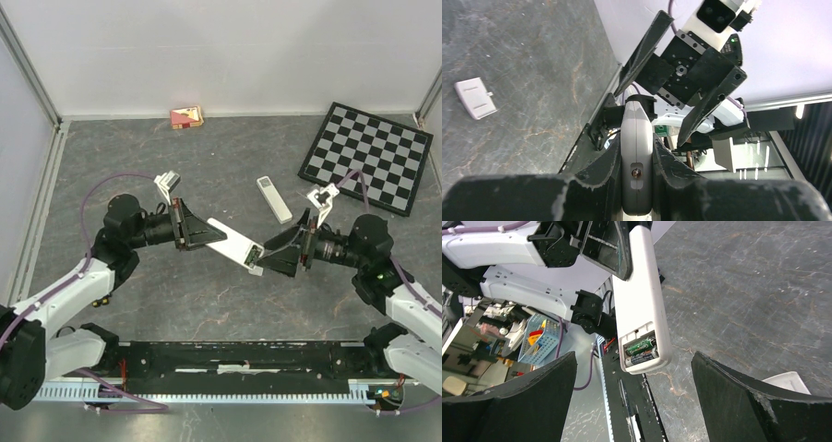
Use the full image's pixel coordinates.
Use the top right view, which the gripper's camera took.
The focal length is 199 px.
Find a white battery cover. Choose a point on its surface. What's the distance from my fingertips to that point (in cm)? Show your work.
Where the fingertips would meet: pixel (637, 136), depth ≈ 14.9 cm
White battery cover: pixel (475, 97), depth ≈ 25.0 cm
Forward = object depth − fingertip depth = 25.0 − 14.9 = 10.1 cm
Right of the fingertips ≈ -20.8 cm
Down from the fingertips ≈ -3.6 cm
Distance = √(forward² + right² + down²) = √(10.1² + (-20.8)² + (-3.6)²) = 23.4 cm
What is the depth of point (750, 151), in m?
4.538
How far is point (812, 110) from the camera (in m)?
3.333
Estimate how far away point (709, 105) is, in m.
0.243
